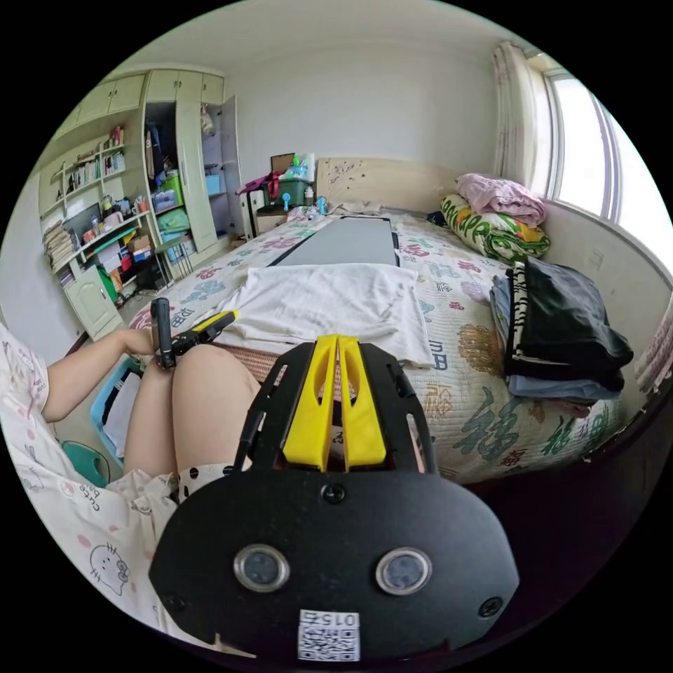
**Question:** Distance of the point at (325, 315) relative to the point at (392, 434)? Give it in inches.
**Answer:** about 18.3 in

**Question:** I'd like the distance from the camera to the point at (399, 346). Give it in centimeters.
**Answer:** about 44.0 cm

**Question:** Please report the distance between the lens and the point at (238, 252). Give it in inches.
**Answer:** about 42.3 in

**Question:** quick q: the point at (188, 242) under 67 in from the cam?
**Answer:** no

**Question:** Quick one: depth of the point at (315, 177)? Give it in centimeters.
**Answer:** about 217.2 cm

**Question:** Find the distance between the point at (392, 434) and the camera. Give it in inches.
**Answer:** about 2.6 in

